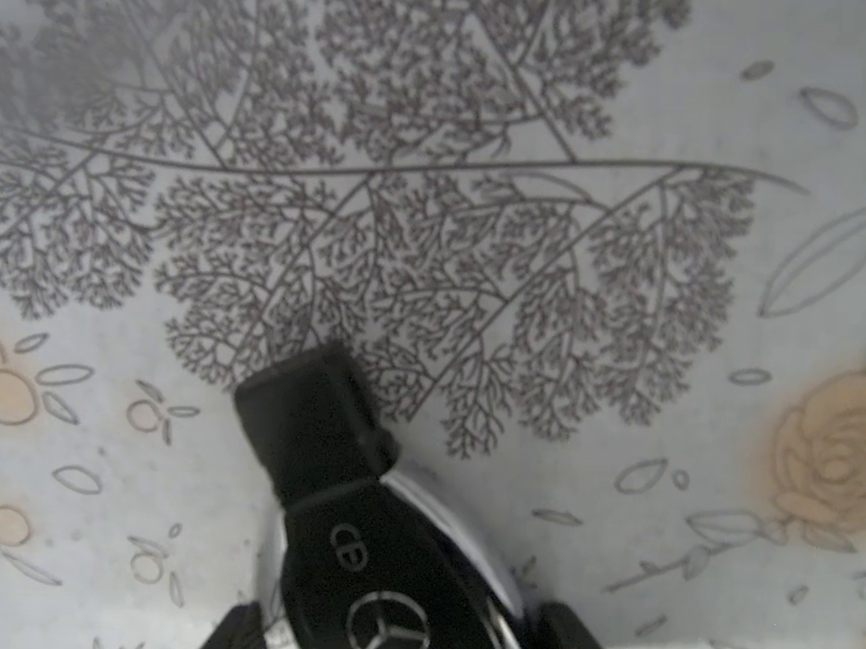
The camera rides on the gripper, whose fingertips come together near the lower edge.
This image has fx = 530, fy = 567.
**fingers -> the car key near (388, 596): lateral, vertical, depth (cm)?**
Travel 0.2 cm to the left, 1.5 cm up and 0.5 cm back.

